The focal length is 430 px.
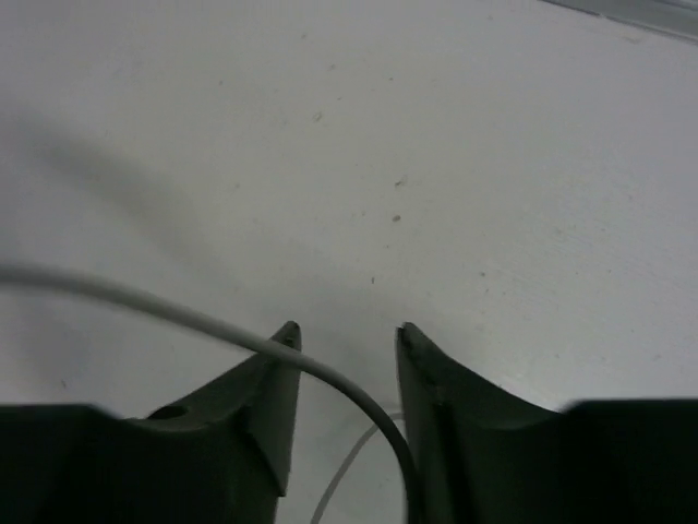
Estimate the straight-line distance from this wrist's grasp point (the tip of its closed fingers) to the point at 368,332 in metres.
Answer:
0.139

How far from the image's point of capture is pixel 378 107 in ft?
1.077

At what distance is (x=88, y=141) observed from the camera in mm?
376

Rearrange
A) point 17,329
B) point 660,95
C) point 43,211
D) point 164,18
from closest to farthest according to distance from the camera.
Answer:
point 660,95
point 17,329
point 43,211
point 164,18

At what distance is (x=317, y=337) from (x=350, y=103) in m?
0.182

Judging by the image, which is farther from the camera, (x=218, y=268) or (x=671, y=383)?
(x=218, y=268)

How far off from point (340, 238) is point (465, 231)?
0.086 metres

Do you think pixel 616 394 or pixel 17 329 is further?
pixel 17 329

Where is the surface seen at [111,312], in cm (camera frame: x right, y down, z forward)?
(-18.7, 3.7, 32.7)

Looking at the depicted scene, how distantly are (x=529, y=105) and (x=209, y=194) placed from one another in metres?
0.249

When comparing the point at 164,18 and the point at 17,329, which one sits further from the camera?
the point at 164,18

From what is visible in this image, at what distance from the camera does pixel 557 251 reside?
275 millimetres

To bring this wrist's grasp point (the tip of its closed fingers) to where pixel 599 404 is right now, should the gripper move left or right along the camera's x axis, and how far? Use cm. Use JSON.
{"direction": "right", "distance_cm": 2.2}

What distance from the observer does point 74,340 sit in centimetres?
32.7

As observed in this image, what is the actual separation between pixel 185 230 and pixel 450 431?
0.307 meters

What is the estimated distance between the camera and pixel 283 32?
366mm

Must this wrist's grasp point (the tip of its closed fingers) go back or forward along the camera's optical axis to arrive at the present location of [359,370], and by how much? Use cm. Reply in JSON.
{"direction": "forward", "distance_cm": 13.1}

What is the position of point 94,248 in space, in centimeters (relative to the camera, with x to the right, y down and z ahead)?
(-21.2, -1.4, 34.6)

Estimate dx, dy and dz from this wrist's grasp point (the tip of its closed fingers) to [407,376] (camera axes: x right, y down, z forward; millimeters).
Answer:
(17, 7, -30)

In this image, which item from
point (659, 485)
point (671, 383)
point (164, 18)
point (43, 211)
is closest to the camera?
point (659, 485)

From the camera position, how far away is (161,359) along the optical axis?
0.309 metres

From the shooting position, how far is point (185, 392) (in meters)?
0.299

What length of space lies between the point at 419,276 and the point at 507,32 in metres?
0.203

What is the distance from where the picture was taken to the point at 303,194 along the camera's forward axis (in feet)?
1.053

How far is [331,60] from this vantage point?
1.142 ft

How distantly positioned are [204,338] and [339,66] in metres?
0.237

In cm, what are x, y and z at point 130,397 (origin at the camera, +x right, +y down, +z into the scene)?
(-16.1, 9.5, 30.6)
